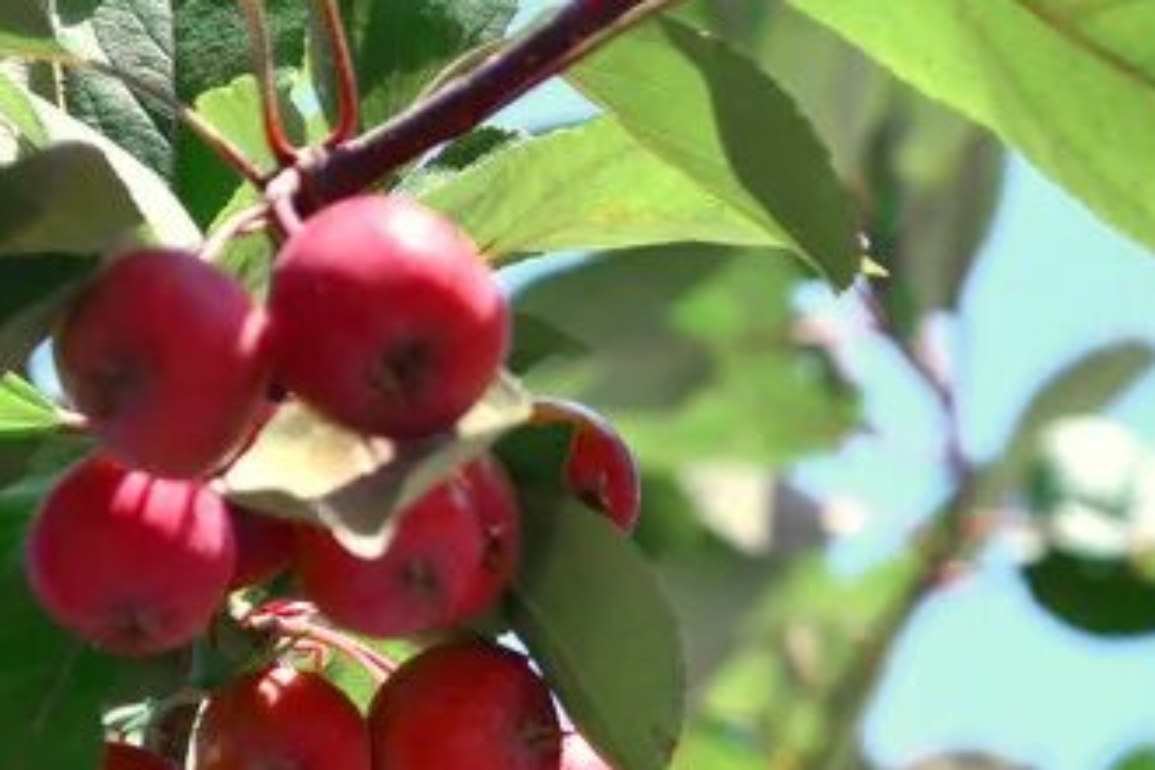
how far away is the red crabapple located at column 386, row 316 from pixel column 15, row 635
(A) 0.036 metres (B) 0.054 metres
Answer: (B)
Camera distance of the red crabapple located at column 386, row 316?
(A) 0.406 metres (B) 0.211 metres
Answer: (A)
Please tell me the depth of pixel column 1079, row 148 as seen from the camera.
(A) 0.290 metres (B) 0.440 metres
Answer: (B)
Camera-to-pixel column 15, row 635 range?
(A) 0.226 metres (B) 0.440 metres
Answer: (B)
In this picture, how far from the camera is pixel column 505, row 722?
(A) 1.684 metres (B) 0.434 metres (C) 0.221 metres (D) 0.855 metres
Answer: (B)
